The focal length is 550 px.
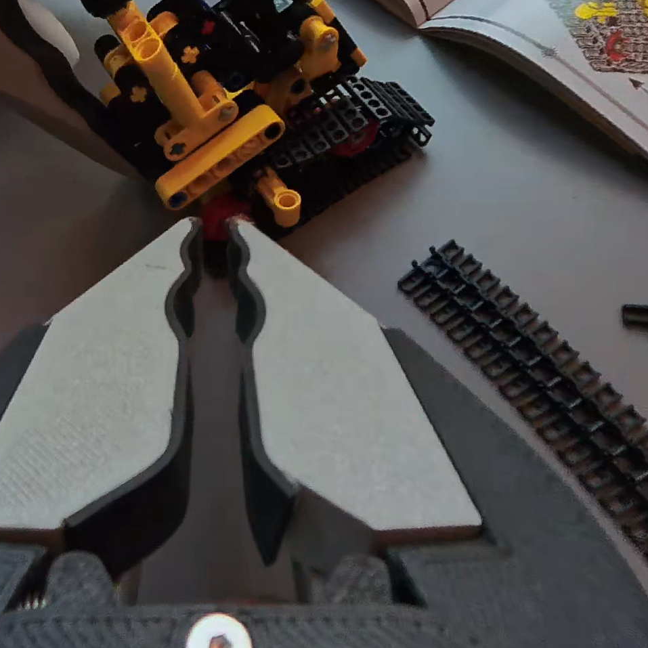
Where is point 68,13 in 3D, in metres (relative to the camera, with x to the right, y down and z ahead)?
(-0.118, -0.144, 0.223)

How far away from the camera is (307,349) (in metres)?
0.09

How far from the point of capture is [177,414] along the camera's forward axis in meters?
0.08

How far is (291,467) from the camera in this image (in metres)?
0.07

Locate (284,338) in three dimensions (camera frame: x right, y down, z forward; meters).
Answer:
(-0.008, 0.002, 0.095)

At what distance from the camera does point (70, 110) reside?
135 mm

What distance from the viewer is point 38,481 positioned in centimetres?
6.5

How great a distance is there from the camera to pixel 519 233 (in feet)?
0.56

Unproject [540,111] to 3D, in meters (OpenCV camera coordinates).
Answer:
(0.065, -0.068, 0.183)

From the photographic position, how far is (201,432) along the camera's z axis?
15.9 cm

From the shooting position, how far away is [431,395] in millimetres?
89

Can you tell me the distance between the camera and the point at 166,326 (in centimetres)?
9.2

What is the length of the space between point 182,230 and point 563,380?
0.10m
